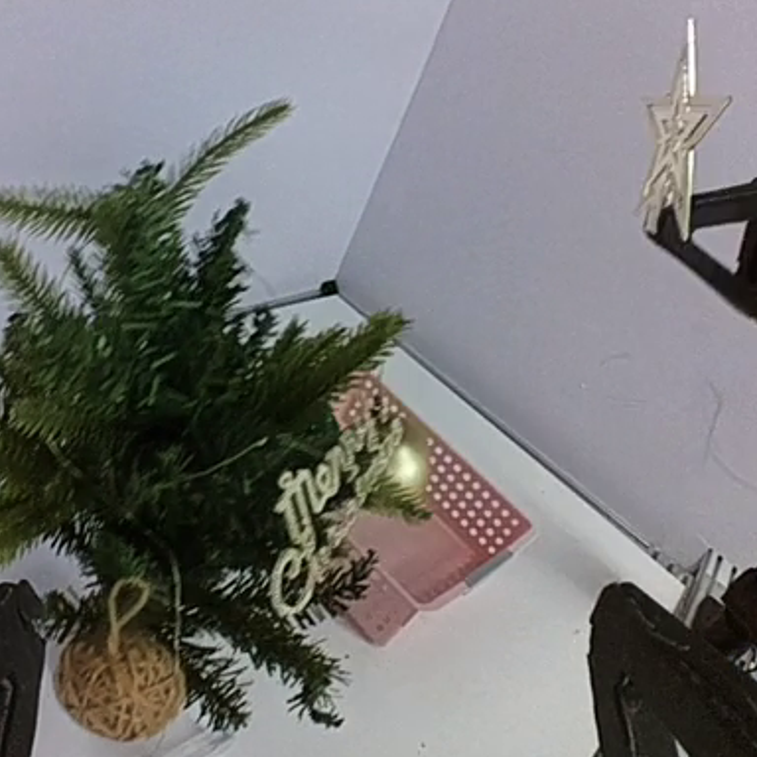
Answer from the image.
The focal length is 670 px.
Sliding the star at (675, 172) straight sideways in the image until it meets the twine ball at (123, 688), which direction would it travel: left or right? Left
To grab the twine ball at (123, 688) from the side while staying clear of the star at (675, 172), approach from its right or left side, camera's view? Left
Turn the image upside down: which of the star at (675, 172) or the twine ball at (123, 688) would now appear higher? The twine ball
